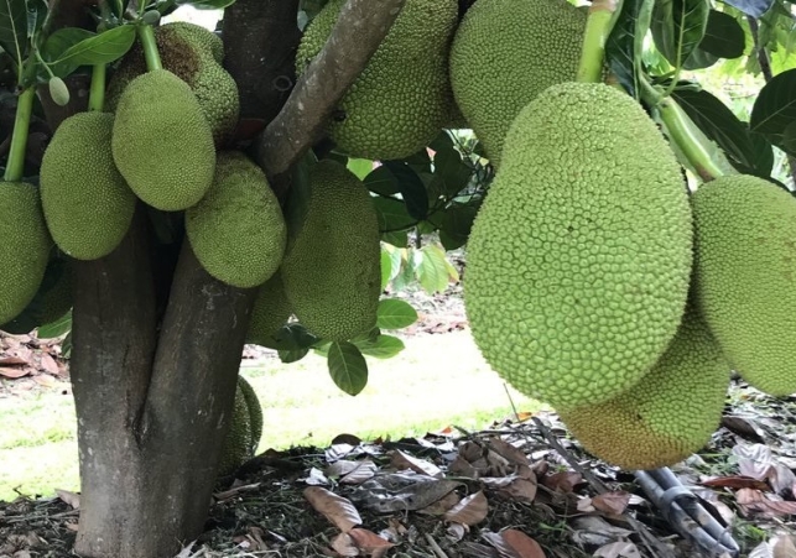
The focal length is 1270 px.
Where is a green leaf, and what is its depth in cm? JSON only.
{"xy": [95, 50], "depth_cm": 178.2}
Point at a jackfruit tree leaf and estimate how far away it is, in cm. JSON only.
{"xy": [724, 130], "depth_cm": 186.5}
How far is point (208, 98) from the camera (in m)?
1.86
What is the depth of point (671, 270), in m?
1.47
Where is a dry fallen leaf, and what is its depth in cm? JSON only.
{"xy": [333, 507], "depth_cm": 228.6}
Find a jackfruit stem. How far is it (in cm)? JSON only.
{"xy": [97, 89], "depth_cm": 187.9}
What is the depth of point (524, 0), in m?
1.80
